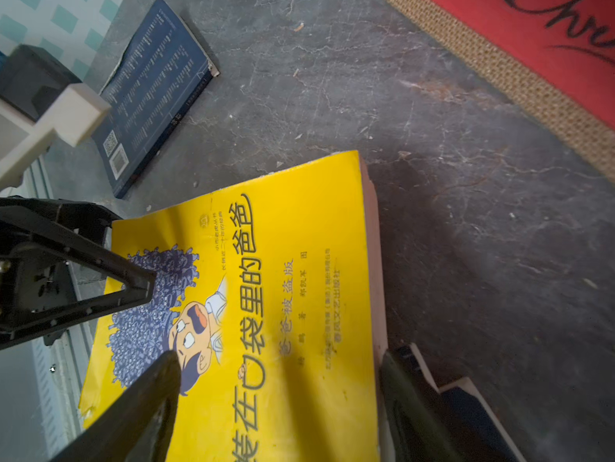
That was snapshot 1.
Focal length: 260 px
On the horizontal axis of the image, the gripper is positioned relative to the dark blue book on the right.
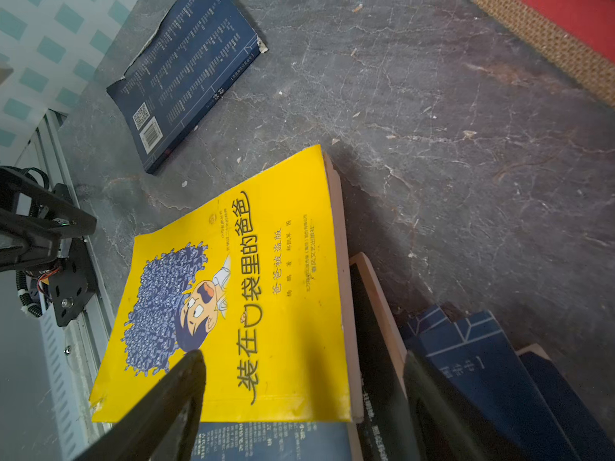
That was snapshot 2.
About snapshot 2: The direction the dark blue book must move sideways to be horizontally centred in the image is right.
